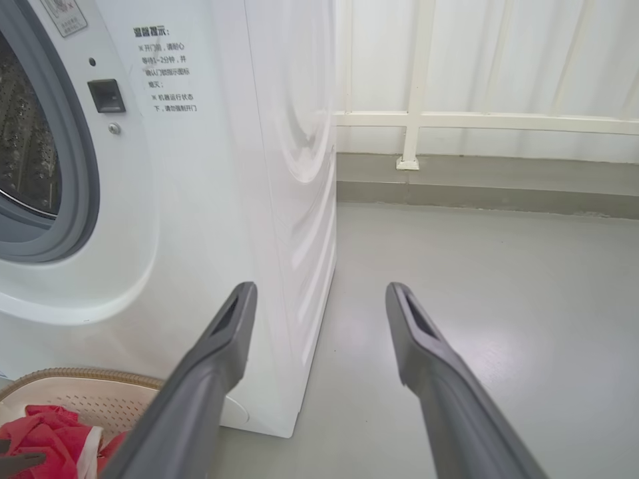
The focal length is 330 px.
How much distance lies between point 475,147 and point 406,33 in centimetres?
40.5

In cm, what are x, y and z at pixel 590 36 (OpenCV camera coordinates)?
(67.5, -50.7, 79.9)

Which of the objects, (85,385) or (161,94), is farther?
(85,385)

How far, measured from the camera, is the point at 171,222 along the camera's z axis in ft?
0.771

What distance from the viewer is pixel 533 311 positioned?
1.998ft

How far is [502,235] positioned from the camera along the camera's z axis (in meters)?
0.808

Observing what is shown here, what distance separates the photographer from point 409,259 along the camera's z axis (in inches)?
29.56

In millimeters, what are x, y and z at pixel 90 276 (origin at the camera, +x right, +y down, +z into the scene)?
(-233, 38, 321)

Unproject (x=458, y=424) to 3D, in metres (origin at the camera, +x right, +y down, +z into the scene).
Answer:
(0.025, 0.033, 0.059)

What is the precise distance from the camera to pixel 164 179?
21.5 centimetres

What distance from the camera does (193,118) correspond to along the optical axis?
18.7 cm

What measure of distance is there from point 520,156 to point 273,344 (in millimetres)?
1044

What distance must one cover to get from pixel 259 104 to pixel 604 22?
102.4 centimetres

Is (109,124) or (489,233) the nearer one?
(109,124)

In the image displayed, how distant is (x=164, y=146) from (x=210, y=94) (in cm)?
4.9

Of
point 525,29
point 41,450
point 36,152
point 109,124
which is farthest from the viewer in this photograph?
point 525,29

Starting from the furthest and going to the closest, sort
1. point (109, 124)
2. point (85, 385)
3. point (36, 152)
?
point (36, 152)
point (85, 385)
point (109, 124)

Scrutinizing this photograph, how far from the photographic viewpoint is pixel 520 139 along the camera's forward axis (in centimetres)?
99.5

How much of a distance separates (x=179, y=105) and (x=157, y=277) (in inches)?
5.96

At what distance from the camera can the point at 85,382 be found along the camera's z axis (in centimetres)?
38.6

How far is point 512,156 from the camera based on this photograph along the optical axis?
1.027 metres

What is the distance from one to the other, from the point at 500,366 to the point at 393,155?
68.9 centimetres

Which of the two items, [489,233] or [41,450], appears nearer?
[41,450]
